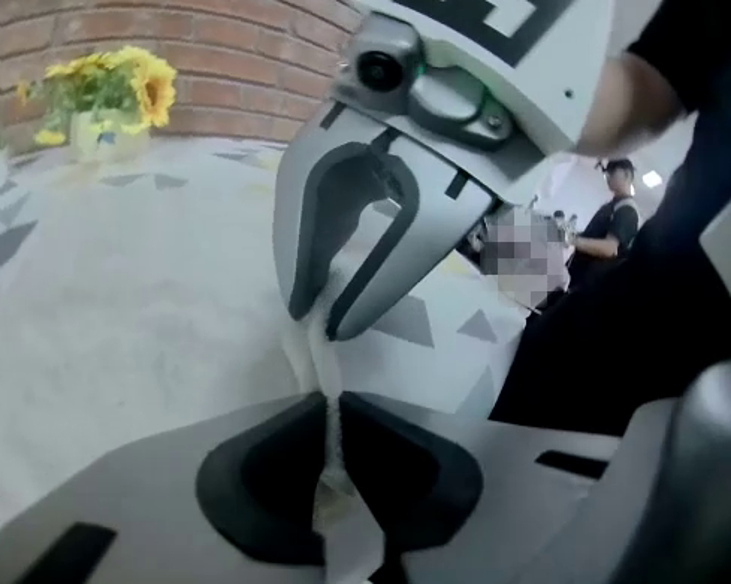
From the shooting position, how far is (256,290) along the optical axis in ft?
0.491

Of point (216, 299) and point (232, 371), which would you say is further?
point (216, 299)

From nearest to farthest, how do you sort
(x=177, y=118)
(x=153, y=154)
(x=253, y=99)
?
1. (x=153, y=154)
2. (x=177, y=118)
3. (x=253, y=99)

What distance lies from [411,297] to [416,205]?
12.8cm

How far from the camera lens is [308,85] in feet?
1.277

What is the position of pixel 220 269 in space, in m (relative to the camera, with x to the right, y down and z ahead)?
(-0.108, -0.016, 0.147)

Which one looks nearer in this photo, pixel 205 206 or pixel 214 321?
pixel 214 321

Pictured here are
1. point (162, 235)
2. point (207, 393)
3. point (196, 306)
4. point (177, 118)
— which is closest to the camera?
point (207, 393)

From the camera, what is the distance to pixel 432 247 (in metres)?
0.109

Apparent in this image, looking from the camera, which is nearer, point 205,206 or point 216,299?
point 216,299

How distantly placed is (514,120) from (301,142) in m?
0.111

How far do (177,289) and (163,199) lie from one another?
5.45 inches

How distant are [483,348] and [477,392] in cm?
5.7

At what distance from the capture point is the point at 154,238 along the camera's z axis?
0.445 ft

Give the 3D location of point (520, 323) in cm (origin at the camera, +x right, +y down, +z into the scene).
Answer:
(21.7, 4.4, 28.9)

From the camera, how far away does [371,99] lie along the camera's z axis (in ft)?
0.312

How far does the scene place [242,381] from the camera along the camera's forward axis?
0.105 m

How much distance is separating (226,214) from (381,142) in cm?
17.4

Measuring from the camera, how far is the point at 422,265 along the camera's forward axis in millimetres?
111

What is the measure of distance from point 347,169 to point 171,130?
45.2 cm

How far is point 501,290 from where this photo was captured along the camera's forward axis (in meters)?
0.342

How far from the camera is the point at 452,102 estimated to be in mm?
82

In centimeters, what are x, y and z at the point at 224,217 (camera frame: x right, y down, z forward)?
(-13.8, -7.5, 19.0)
